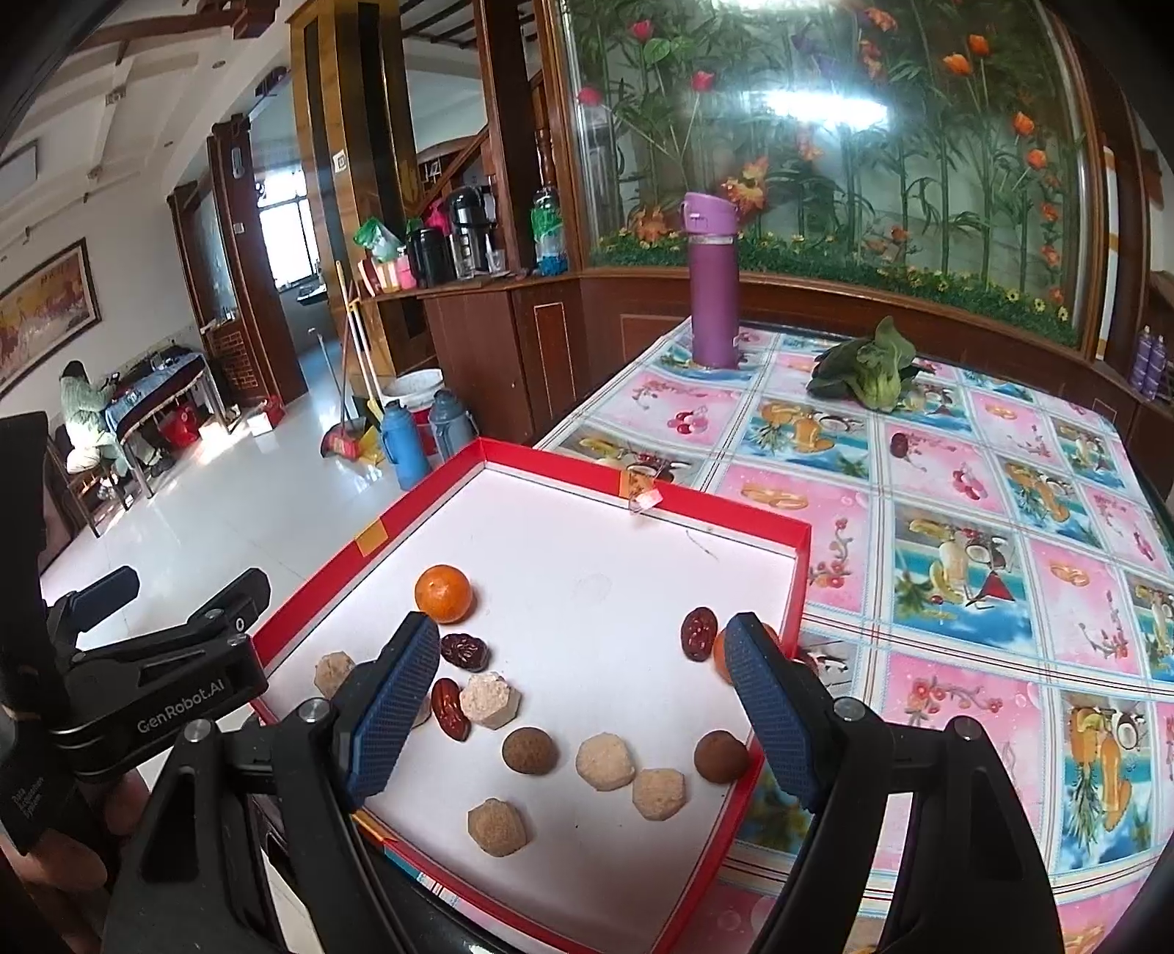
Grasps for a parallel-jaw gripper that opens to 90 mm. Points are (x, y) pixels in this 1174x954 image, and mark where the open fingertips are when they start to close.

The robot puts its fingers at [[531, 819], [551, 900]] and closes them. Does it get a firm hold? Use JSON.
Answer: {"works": false, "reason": "slips"}

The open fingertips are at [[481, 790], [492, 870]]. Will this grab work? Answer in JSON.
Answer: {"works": true}

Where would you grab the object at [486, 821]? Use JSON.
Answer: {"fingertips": [[445, 815], [555, 836]]}

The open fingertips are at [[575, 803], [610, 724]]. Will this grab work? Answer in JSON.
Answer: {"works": true}

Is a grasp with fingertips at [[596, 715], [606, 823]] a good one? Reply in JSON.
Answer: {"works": true}

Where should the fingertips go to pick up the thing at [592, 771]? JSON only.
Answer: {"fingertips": [[572, 735], [699, 817]]}

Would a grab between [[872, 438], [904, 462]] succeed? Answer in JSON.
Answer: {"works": false, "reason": "slips"}

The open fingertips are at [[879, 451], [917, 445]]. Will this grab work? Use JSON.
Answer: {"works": true}

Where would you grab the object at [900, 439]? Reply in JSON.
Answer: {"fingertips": [[880, 442], [916, 454]]}

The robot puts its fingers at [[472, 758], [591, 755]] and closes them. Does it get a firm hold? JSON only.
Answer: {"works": false, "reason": "blocked"}

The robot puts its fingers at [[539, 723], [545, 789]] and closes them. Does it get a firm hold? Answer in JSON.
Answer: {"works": true}

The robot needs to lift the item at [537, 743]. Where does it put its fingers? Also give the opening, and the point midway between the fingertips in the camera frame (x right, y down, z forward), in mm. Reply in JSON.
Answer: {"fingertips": [[511, 789], [547, 724]], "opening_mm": 37, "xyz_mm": [-23, 117, 179]}

